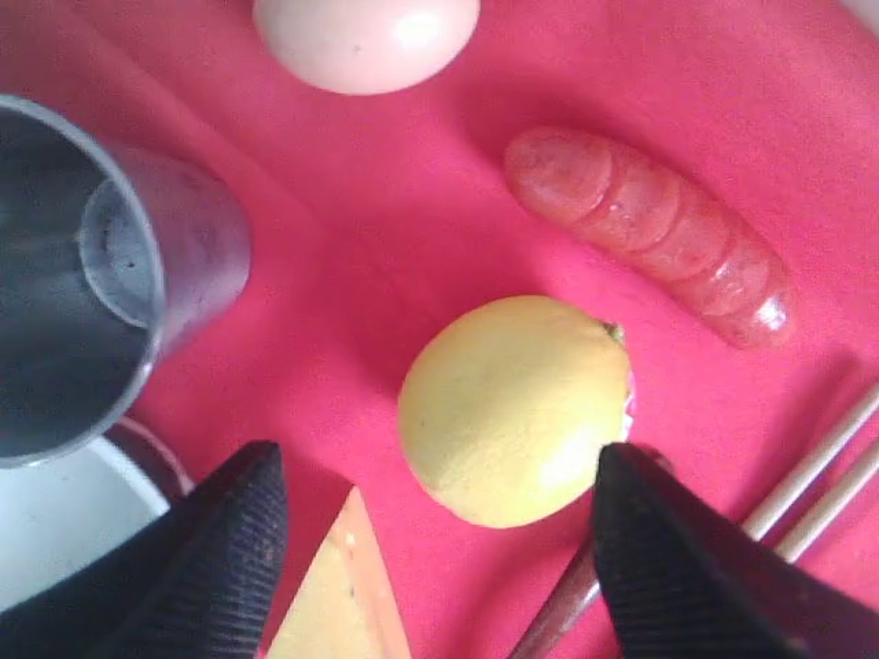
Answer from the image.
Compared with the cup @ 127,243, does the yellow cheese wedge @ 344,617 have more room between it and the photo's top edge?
Yes.
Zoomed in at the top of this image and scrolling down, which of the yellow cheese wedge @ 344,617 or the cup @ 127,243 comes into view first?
The cup.
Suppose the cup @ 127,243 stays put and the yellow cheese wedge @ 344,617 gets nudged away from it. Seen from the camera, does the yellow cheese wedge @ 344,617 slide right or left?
Right.
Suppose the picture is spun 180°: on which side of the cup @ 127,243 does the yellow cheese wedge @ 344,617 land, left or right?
Left.
